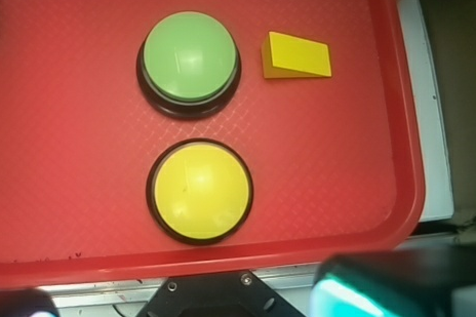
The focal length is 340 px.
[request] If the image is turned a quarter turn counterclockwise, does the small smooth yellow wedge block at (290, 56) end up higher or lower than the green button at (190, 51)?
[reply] higher
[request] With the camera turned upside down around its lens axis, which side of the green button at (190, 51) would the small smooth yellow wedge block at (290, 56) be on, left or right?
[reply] left
